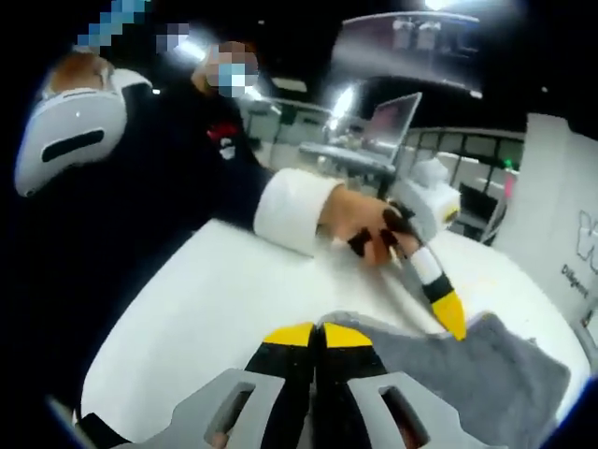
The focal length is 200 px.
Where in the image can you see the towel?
[486,374]

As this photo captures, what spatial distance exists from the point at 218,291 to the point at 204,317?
32 mm

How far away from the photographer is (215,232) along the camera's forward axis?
236 mm

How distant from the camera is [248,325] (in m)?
0.134

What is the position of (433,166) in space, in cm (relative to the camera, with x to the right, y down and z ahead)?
(13.9, -7.6, 18.8)

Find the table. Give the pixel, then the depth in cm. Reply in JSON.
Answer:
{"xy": [215, 290], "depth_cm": 15.4}

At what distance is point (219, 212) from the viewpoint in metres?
0.265

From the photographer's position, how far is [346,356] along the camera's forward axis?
72mm

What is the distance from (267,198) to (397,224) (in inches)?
5.69

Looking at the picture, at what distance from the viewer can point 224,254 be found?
203 mm

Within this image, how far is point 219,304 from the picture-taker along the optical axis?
0.142 m

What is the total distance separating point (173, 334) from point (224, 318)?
0.145 ft

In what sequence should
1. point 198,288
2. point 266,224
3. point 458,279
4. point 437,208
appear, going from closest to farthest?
point 198,288 → point 437,208 → point 266,224 → point 458,279

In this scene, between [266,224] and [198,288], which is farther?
[266,224]

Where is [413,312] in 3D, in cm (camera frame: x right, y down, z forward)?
(11.3, 9.0, 18.8)

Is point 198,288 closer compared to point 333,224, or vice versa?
point 198,288

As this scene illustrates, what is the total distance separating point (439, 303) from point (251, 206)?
23.9 cm

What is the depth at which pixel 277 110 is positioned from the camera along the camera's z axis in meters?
3.653

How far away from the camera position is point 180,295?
0.135m
